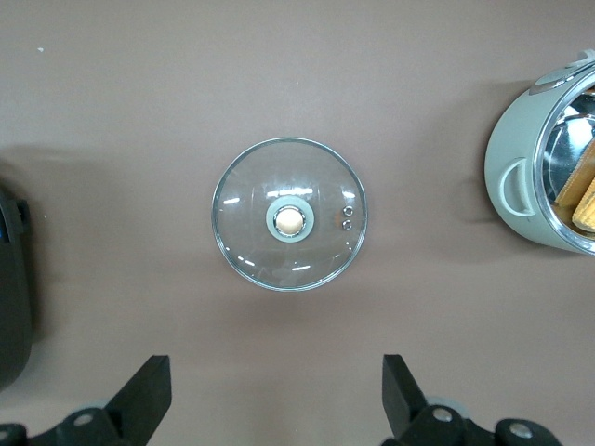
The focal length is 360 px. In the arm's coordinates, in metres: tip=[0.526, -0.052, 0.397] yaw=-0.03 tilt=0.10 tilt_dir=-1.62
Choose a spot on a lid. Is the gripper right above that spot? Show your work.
Lid: pixel (290, 211)
Spot straight below the gripper: (293, 224)
Offset right in the image ≈ -0.005 m
Offset up in the image ≈ 0.019 m
Image right, in the arm's axes = (cos(yaw), sin(yaw)) = (cos(-0.03), sin(-0.03)) = (1.000, -0.030)
Image up, in the arm's axes = (-sin(yaw), cos(yaw)) = (0.030, 1.000)
Move = offset right · image right + offset up · image up = -0.005 · (1.000, -0.030) + 0.019 · (0.030, 1.000) = (-0.004, 0.019) m
Target = tip + move = (0.526, -0.052) + (-0.004, 0.019) = (0.522, -0.033) m
Distance to move = √((-0.004)² + 0.019²) = 0.019 m
Lined up (within 0.02 m)? 0.019 < 0.02, so yes
